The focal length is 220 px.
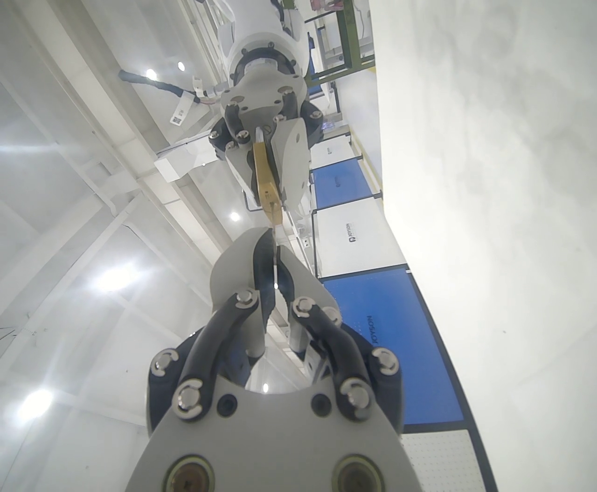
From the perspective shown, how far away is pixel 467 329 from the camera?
0.32 meters

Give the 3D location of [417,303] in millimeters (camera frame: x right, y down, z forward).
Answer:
(1335, 538, 2163)

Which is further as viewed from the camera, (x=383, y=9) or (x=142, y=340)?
(x=142, y=340)

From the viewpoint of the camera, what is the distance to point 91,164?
2.86 m

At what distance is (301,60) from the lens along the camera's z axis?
0.745 ft

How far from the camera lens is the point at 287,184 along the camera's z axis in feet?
0.46

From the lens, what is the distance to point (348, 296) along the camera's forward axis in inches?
96.23

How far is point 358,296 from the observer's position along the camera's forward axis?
2.40m

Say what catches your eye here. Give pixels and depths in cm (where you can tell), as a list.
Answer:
- key [275,263]
- brass padlock [265,181]: 13.1 cm

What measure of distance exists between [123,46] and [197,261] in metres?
3.61

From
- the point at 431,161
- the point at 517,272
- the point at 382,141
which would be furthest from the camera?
the point at 382,141

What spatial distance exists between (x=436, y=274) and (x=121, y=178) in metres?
4.02

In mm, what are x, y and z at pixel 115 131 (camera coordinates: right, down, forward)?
(-2397, -1687, 3064)

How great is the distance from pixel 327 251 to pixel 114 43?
4.40 m

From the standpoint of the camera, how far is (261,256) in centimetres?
11.4

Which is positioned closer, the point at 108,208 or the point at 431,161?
the point at 431,161

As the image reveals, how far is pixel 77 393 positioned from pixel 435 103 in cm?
376.2

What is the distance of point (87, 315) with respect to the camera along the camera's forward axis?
255.5 centimetres
